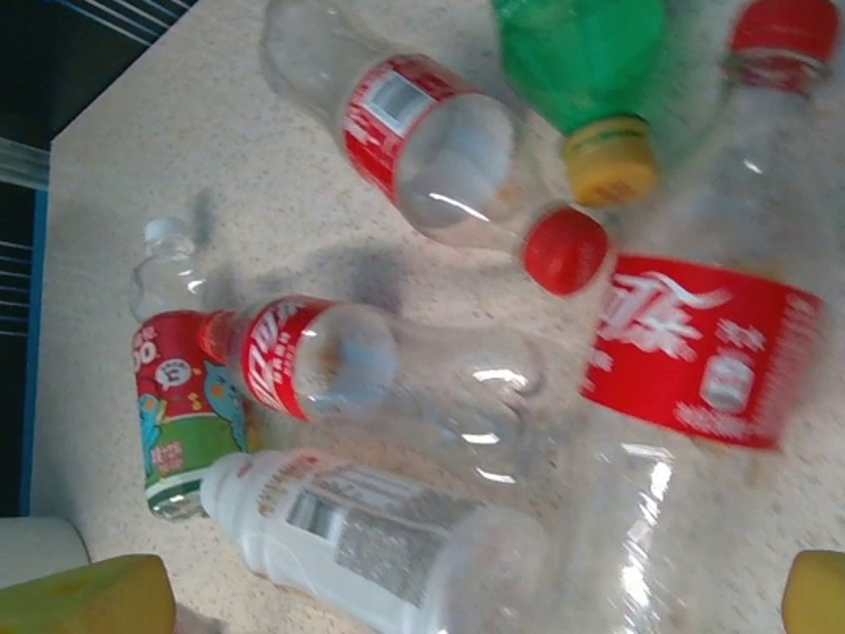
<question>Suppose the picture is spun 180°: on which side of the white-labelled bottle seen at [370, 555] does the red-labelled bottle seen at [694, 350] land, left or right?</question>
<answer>left</answer>
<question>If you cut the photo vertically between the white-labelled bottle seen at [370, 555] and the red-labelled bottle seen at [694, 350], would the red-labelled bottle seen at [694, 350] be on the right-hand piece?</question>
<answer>yes</answer>
